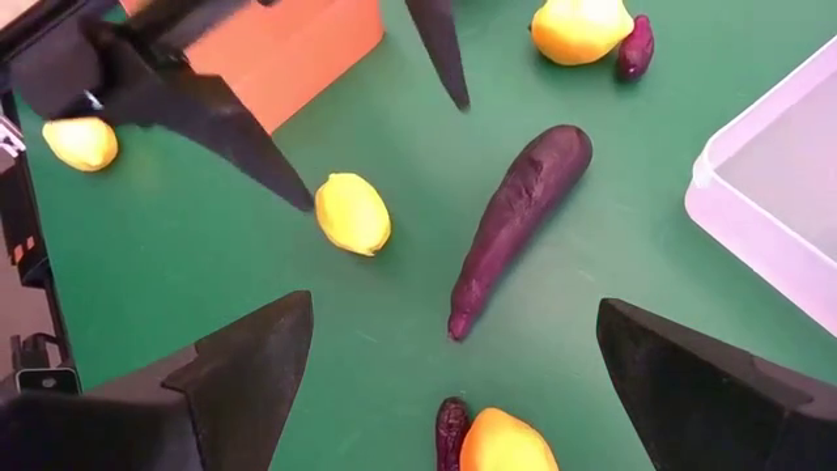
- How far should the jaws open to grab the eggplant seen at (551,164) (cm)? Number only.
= 3.4
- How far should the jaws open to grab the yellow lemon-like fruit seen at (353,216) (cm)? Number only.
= 6.1
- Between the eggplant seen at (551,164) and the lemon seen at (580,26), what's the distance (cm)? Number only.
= 10.9
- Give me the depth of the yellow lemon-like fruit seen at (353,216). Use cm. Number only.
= 29.8
